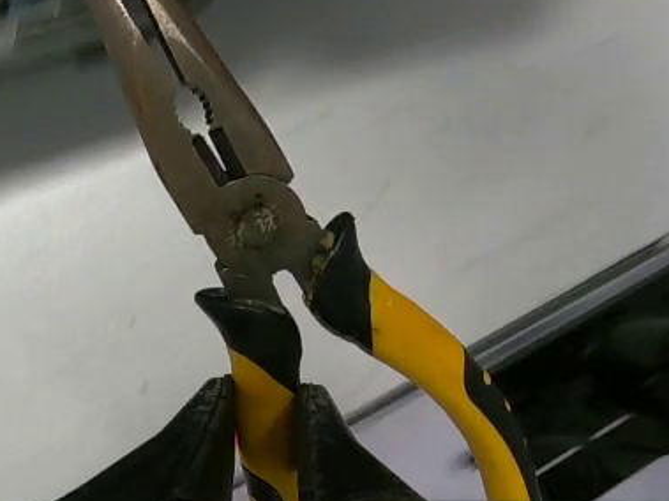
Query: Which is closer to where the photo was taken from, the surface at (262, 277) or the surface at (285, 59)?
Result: the surface at (262, 277)
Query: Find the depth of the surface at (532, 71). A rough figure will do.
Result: approx. 0.43 m
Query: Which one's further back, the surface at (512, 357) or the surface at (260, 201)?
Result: the surface at (512, 357)
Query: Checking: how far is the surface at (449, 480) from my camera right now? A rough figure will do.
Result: approx. 0.40 m
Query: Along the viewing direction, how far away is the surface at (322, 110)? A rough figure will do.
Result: approx. 0.38 m
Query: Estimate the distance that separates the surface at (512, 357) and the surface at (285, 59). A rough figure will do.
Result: approx. 0.22 m
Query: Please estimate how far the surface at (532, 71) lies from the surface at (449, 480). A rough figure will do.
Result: approx. 0.25 m
